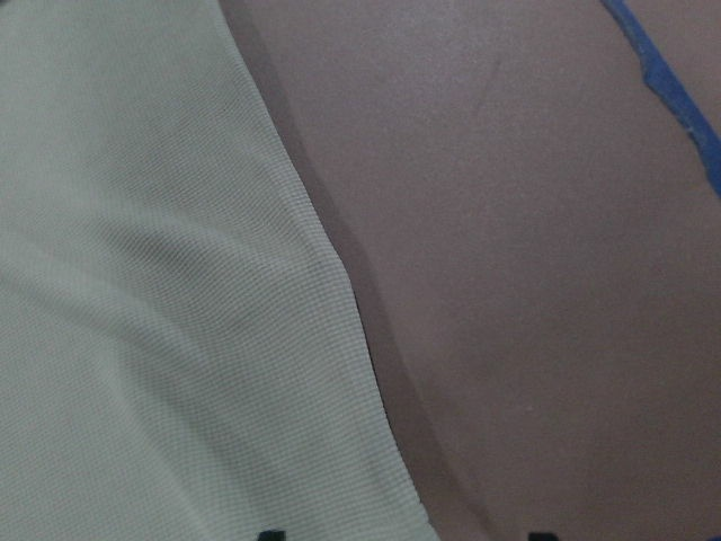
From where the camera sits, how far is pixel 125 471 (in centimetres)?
20.4

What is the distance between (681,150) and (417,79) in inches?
3.86

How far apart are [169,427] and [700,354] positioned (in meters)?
0.187

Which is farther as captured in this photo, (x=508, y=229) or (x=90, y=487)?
(x=90, y=487)

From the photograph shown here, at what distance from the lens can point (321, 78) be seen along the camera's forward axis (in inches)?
8.71

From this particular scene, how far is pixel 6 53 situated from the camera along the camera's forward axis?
28.0cm

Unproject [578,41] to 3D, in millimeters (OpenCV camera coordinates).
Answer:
(80, -84, 192)

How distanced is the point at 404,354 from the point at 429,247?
0.131 feet

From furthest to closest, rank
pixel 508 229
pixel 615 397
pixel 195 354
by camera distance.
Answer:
pixel 195 354
pixel 508 229
pixel 615 397

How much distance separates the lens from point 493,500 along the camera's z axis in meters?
0.167

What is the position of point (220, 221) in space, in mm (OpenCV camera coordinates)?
(-59, -20, 215)

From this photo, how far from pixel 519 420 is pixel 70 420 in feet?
0.592

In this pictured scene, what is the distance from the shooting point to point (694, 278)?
0.164 metres

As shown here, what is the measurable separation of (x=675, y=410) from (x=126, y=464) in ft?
0.645

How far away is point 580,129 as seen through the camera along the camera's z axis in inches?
7.28

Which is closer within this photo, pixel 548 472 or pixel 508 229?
pixel 548 472

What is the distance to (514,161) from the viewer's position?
0.189 m

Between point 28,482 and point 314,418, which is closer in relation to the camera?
point 314,418

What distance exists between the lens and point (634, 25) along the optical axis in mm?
187

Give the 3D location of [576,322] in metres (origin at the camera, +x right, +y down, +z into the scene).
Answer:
(0.071, 0.018, 0.172)

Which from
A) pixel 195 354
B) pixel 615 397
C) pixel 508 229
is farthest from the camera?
pixel 195 354

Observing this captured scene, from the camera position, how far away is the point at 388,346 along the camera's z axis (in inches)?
7.39

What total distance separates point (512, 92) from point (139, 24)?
18.5 cm
